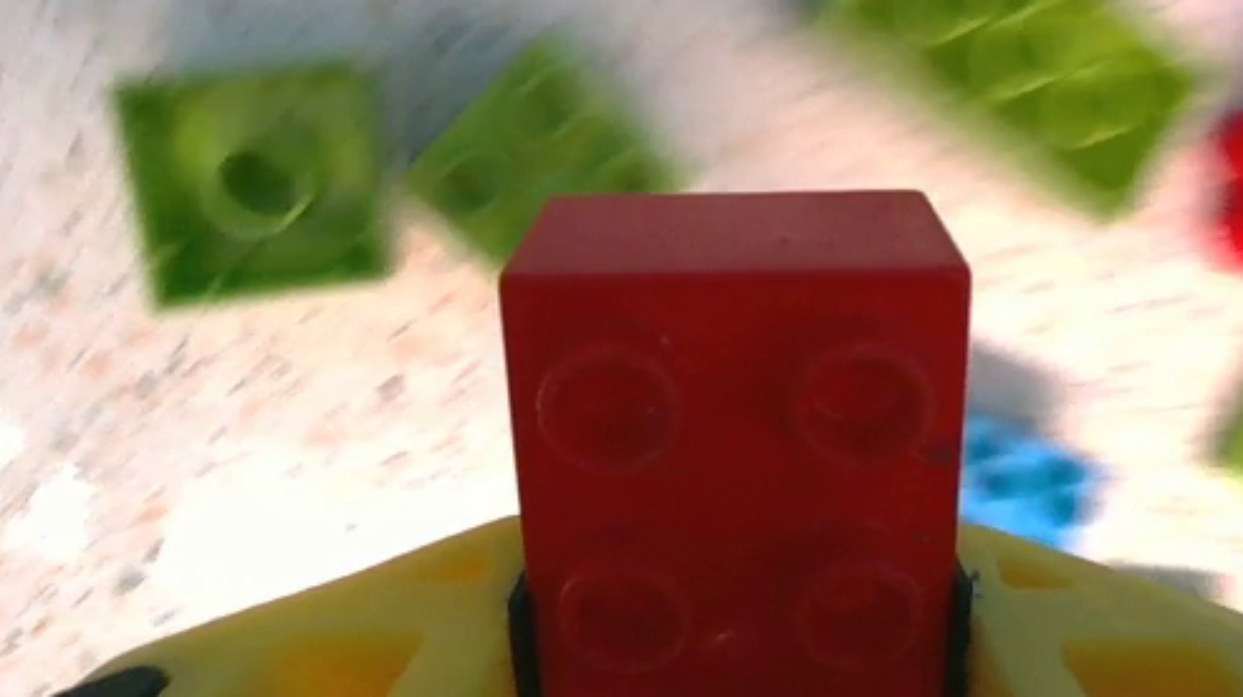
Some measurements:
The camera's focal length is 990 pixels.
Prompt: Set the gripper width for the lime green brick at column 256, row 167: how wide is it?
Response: 32 mm

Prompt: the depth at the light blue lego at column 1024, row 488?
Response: 171 mm

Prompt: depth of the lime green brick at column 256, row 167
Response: 135 mm

